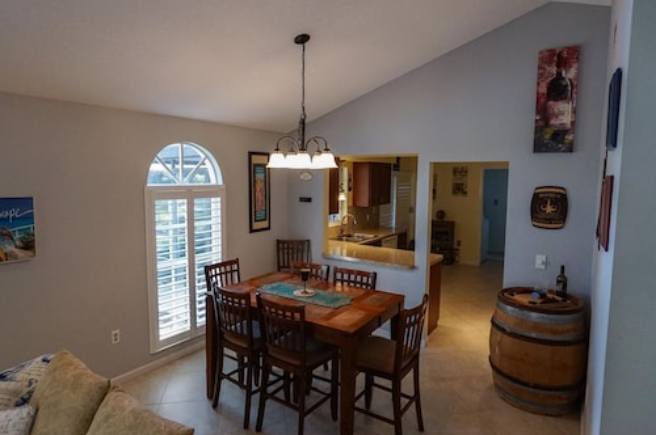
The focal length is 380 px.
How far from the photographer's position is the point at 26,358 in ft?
9.00

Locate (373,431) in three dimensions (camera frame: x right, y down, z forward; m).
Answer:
(0.33, 1.59, 2.87)

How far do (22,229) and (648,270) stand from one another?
3.58 metres

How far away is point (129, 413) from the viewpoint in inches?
63.7

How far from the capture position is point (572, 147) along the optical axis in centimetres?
339

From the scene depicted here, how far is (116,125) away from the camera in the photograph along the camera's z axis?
3.21 metres

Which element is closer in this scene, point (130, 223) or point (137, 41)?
point (137, 41)

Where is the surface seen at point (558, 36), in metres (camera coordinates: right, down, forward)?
(2.03, -1.61, 3.40)

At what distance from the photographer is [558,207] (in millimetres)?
3465

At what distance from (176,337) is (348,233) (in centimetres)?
295

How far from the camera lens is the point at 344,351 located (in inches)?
98.4

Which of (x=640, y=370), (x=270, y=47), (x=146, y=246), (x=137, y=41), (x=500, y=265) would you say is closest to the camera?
(x=640, y=370)

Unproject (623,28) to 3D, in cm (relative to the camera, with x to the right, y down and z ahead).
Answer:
(129, -83, 170)

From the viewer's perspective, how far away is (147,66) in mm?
2688

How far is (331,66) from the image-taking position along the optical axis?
3473 mm

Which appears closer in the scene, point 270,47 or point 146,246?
point 270,47

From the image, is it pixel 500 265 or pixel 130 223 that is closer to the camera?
pixel 130 223

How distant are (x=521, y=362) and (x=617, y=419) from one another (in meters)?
1.66

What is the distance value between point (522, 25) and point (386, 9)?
1584mm

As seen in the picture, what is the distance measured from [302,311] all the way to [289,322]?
0.55 ft

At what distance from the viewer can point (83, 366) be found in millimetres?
1920

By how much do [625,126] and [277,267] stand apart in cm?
424

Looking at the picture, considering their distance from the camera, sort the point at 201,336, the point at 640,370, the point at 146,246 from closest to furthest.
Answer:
1. the point at 640,370
2. the point at 146,246
3. the point at 201,336
